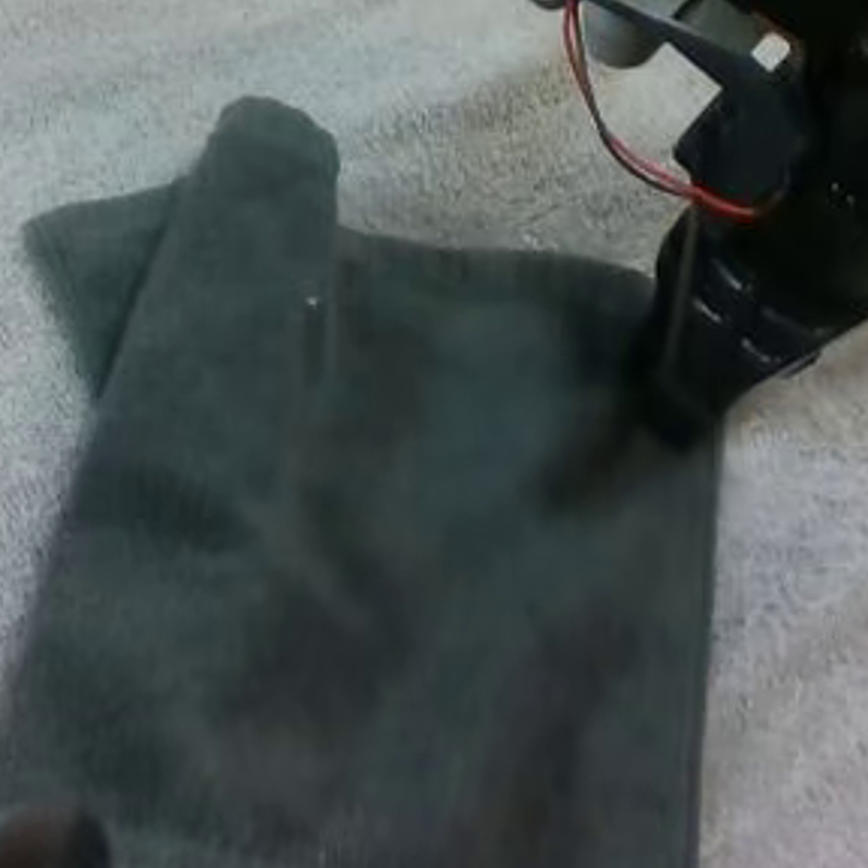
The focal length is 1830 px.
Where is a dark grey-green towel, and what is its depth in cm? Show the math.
Pixel: (369, 634)
Opposite edges: (70, 495), (708, 534)
Apparent size = sqrt((708 - 70)**2 + (534 - 495)**2) = 639 px
Real size ~ 16.9 cm
Distance = focal length * real size / apparent size = 1830 * 16.9 / 639 = 48.4 cm
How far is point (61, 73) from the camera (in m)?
0.537
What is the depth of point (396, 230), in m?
0.535
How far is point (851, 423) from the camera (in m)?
0.535
